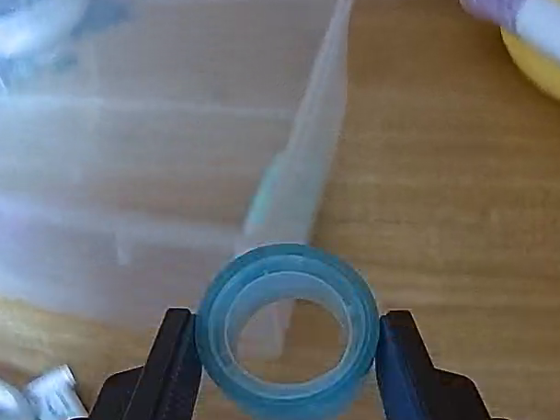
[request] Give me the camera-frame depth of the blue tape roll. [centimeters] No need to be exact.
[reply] Close to 12 centimeters.
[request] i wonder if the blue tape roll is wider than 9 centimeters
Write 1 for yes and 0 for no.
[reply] 0
